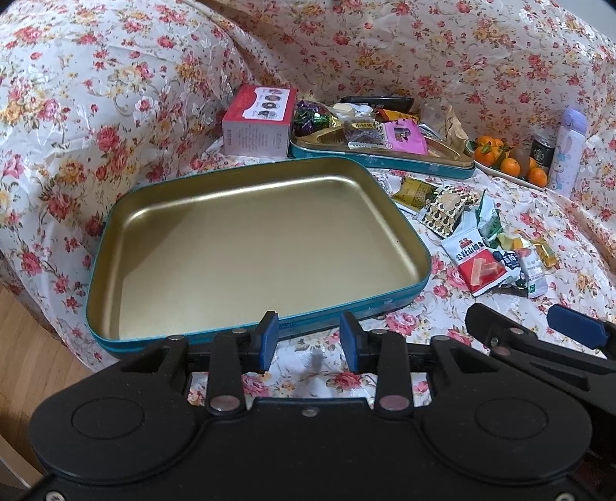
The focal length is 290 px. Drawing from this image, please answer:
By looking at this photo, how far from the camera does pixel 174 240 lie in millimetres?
287

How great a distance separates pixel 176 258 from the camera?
0.27 metres

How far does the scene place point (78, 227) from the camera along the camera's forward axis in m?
0.22

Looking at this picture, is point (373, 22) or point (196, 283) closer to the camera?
point (196, 283)

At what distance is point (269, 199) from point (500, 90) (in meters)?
0.49

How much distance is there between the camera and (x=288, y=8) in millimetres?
340

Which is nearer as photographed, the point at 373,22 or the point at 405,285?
the point at 405,285

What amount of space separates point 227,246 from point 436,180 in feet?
1.05

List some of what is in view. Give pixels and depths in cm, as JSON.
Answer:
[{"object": "empty gold-lined teal tin tray", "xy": [250, 247], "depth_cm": 29.0}]

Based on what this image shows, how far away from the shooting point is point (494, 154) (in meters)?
0.42

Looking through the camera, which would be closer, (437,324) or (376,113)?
(437,324)

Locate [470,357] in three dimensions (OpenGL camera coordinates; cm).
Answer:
(5.1, -3.4, -7.7)

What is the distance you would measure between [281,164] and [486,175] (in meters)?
0.34

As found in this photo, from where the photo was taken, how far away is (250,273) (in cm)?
26.7

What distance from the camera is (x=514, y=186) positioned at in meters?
0.40

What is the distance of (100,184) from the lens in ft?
0.74

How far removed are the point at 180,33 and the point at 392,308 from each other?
442 mm

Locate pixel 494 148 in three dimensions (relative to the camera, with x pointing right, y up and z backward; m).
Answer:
(0.346, 0.194, -0.438)
